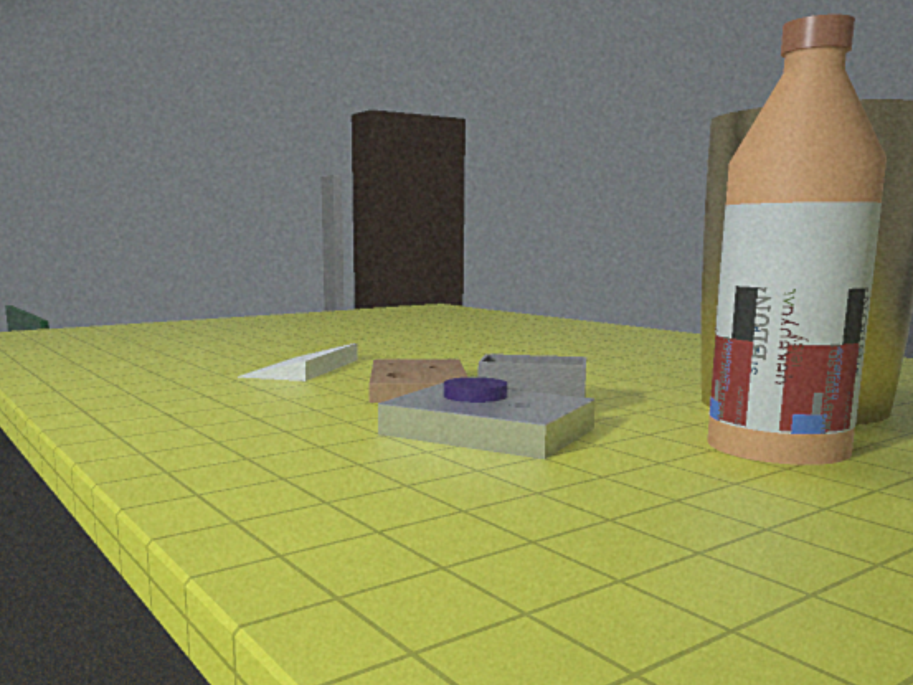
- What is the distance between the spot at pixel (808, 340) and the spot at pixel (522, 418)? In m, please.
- 0.136 meters
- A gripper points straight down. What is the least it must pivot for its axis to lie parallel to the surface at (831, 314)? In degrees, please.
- 0°
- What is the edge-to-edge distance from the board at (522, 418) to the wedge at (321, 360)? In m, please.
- 0.142 meters
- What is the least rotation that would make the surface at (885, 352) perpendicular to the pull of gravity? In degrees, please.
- 86°
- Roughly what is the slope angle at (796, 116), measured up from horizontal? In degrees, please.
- 62°
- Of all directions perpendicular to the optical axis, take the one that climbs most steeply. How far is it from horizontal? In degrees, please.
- 82°
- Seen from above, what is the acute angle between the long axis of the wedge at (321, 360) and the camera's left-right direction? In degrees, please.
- 76°
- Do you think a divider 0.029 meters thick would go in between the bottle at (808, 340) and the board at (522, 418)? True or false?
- true
